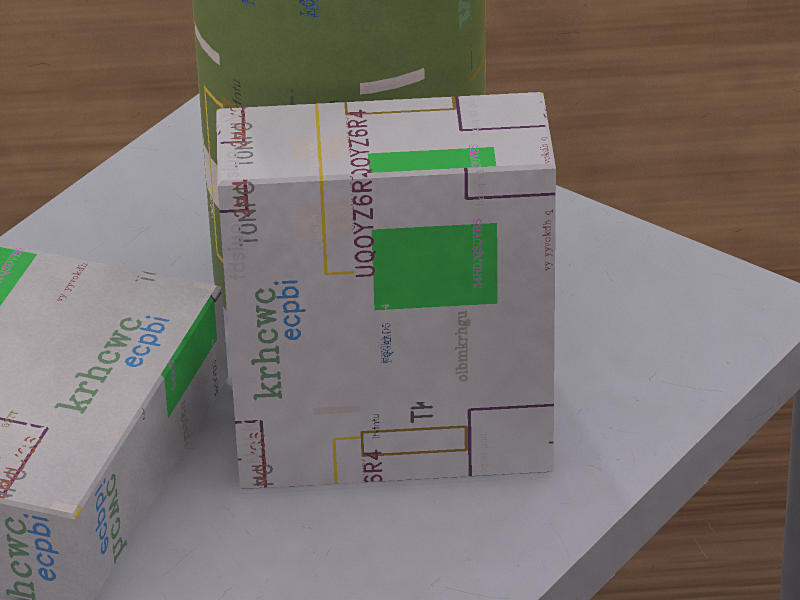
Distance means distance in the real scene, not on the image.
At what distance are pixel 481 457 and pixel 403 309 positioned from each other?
0.05m

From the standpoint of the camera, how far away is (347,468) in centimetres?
68.7

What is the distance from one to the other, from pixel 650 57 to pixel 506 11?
0.07m

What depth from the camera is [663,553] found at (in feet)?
3.46

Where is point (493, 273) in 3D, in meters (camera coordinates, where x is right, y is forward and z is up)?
(0.020, 0.656, 0.006)

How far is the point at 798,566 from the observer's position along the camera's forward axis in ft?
2.57

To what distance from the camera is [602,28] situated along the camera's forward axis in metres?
1.26

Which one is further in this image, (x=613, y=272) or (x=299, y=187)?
(x=613, y=272)

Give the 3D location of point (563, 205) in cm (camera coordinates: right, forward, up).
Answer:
(4.1, 77.2, 2.4)

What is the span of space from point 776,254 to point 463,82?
65.9cm

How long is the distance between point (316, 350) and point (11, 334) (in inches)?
2.88

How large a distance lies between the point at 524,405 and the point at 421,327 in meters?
0.03

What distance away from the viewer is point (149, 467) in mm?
680

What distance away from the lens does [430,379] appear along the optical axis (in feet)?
2.21

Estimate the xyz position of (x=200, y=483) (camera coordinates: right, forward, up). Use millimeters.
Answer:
(-45, 692, -41)

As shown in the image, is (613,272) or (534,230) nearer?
(534,230)

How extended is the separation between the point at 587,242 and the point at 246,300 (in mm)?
130

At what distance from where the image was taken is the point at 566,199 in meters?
0.77

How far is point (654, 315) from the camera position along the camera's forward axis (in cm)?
73.6

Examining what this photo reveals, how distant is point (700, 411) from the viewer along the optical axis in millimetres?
708

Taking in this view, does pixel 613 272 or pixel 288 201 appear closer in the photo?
pixel 288 201
